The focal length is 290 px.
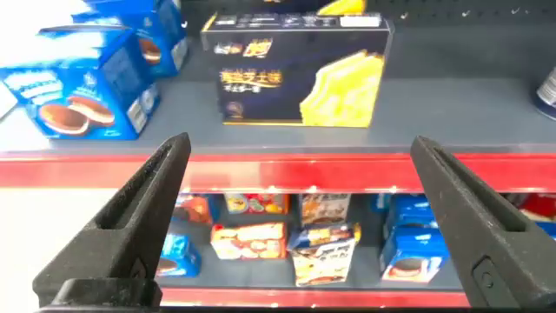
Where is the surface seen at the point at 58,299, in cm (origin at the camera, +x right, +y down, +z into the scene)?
(-4.6, 2.9, 6.1)

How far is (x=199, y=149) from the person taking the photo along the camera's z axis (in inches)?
12.13

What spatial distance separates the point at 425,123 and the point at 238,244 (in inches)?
17.32

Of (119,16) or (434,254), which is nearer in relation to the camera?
(119,16)

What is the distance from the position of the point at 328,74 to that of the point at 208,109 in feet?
0.518

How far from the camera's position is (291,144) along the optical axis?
307 millimetres

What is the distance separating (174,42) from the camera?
396 mm

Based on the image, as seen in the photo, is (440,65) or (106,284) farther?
(440,65)

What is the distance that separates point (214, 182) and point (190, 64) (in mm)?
209

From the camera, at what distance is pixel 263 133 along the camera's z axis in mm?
322

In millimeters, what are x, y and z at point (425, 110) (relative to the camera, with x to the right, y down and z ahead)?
(176, -60, 336)

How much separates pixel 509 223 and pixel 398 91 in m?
0.311

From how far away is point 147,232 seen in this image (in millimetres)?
88

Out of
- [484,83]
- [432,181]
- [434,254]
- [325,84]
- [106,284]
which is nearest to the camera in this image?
[106,284]

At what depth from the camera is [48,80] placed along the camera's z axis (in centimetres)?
26.7

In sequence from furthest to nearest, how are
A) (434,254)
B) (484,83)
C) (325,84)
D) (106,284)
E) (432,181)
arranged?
1. (434,254)
2. (484,83)
3. (325,84)
4. (432,181)
5. (106,284)

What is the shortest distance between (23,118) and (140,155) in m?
0.181

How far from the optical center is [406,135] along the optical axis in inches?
12.24

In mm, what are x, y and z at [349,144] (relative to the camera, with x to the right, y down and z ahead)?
(78, -18, 303)

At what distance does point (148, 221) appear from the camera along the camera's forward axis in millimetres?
90

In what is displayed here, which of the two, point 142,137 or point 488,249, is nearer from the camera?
point 488,249

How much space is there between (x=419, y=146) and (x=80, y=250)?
0.410 feet

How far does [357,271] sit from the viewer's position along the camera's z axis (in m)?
0.622
